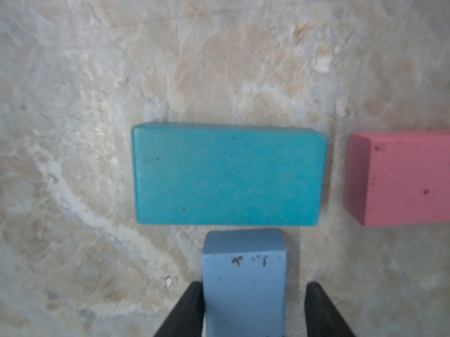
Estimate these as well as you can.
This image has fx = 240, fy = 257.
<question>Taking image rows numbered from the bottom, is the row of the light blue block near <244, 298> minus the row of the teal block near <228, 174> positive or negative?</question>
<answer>negative</answer>
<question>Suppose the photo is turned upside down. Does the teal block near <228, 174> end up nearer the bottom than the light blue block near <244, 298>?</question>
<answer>yes</answer>
